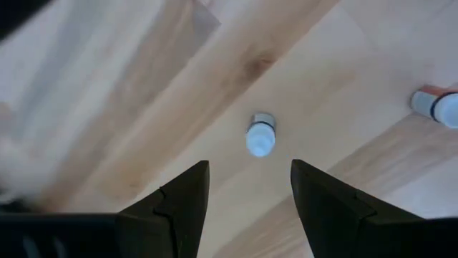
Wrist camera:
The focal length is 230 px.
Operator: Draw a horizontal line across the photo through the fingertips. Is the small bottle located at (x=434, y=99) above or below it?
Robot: Above.
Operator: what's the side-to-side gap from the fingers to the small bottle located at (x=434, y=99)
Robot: Right 109 mm.
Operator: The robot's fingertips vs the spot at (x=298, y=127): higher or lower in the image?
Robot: Lower.
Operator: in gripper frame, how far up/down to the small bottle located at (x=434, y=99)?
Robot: Up 27 mm.
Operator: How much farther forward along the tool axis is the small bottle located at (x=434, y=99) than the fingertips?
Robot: 37 mm.
